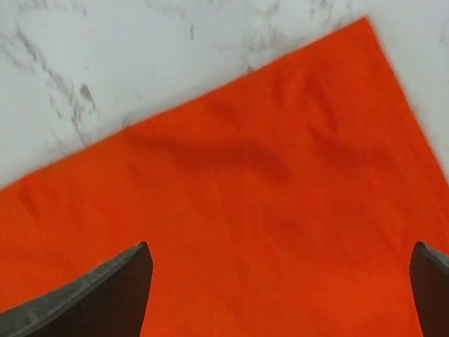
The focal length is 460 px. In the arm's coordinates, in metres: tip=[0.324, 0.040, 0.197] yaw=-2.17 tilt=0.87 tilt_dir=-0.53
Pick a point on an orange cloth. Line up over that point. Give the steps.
Orange cloth: at (283, 192)
Spot straight below the gripper: (302, 221)
Error right in the picture ≈ -0.014 m
Error up in the picture ≈ 0.021 m
Picture right, in the arm's axes = (cos(yaw), sin(yaw)) = (cos(-2.17), sin(-2.17)) = (-0.564, -0.826)
Picture up, in the arm's axes = (-sin(yaw), cos(yaw)) = (0.826, -0.564)
Move = error right × picture right + error up × picture up = -0.014 × (-0.564, -0.826) + 0.021 × (0.826, -0.564) = (0.025, 0.000) m
Goal = tip + move = (0.324, 0.040) + (0.025, 0.000) = (0.349, 0.040) m
Distance to move = √(0.025² + 0.000²) = 0.025 m
Lined up before moving (within 0.02 m)? 0.025 ≥ 0.02, so no
